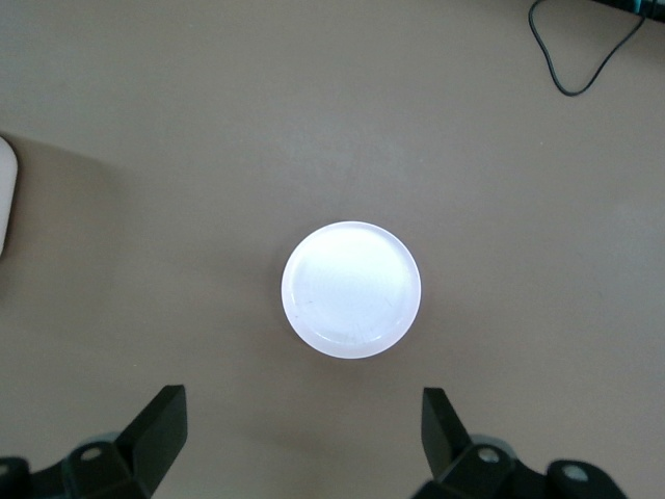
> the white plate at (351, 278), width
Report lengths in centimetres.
roughly 18.5 centimetres
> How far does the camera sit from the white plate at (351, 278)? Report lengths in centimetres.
roughly 54.6 centimetres
